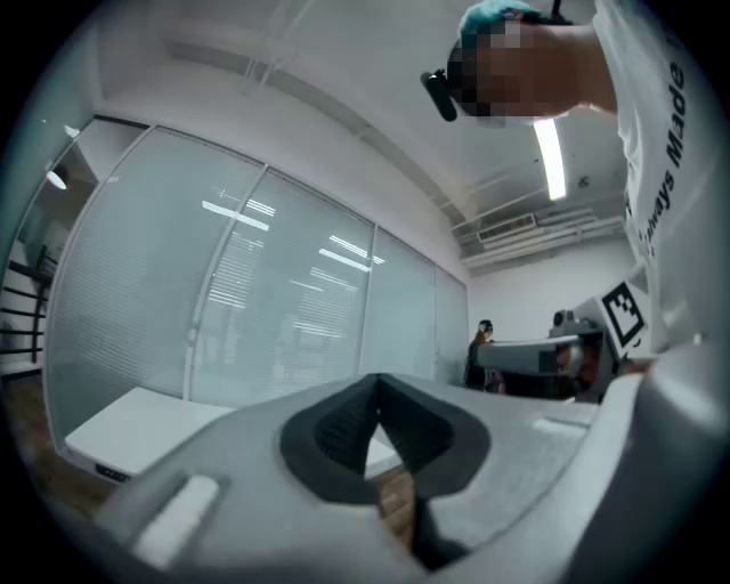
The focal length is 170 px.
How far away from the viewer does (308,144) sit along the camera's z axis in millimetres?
1663

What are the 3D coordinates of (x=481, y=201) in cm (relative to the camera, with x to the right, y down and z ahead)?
(234.5, -183.3, 288.2)

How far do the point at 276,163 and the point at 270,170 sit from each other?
116 millimetres

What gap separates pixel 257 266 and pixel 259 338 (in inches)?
22.22

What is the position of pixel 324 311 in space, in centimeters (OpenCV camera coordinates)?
(-38.4, 19.0, 154.2)

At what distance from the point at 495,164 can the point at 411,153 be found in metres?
1.469

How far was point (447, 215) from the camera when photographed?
11.466 feet

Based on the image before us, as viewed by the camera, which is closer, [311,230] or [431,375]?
[311,230]

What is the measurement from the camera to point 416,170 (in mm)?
2641

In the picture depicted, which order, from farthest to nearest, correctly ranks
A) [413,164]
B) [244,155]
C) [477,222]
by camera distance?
[477,222]
[413,164]
[244,155]

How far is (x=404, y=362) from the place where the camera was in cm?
208.0

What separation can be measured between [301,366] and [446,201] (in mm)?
3801

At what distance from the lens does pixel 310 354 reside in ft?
4.574

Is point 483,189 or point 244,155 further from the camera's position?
point 483,189

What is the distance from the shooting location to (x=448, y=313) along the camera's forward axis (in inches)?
117.49

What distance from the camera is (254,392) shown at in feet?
3.474

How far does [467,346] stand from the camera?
334.1 centimetres

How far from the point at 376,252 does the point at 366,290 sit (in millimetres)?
513

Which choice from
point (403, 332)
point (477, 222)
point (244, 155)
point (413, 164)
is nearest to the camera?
point (244, 155)

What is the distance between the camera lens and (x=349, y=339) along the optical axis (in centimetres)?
165.8

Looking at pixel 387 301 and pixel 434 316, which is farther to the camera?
pixel 434 316

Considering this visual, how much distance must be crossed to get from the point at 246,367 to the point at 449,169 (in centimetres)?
382.7

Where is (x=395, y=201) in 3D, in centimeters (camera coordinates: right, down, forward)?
(44.8, -140.6, 248.7)
